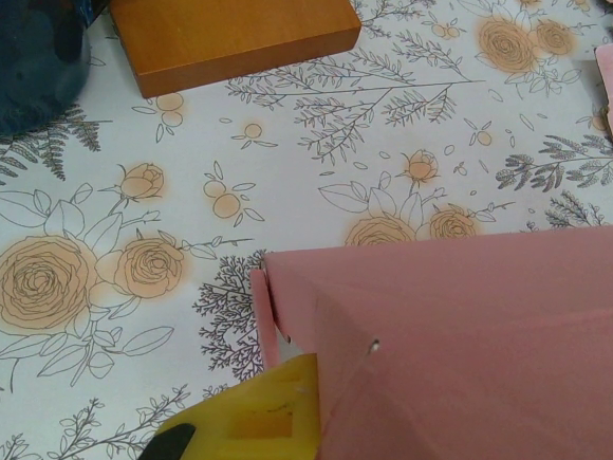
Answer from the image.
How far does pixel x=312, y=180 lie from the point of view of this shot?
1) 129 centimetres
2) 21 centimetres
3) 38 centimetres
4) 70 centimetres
2

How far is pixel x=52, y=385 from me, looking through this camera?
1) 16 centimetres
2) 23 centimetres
1

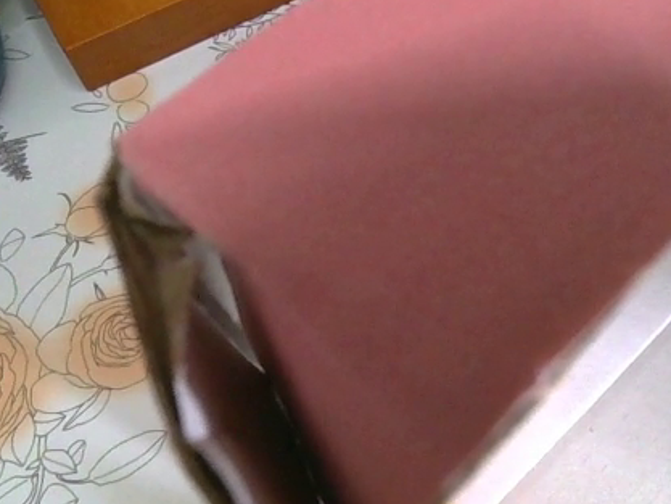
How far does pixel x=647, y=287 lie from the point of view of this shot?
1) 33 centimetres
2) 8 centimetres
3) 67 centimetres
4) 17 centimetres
4

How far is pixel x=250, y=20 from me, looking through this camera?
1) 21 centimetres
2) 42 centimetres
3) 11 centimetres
1

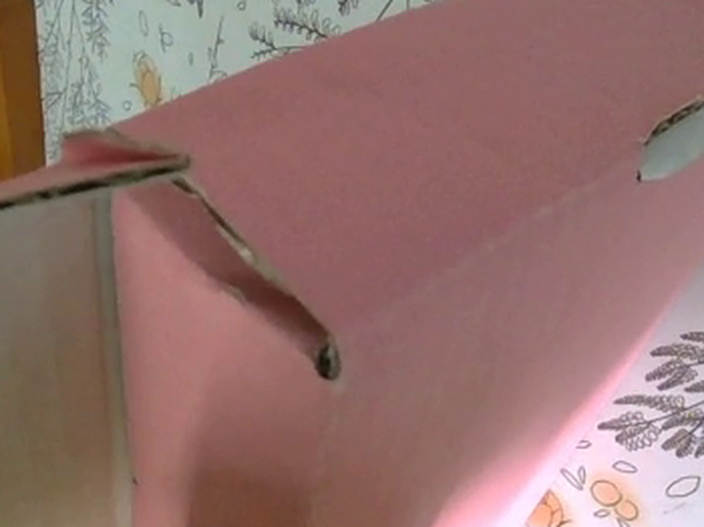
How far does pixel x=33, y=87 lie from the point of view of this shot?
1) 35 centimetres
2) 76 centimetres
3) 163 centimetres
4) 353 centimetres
1

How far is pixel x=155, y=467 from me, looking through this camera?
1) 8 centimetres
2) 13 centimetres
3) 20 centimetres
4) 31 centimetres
1

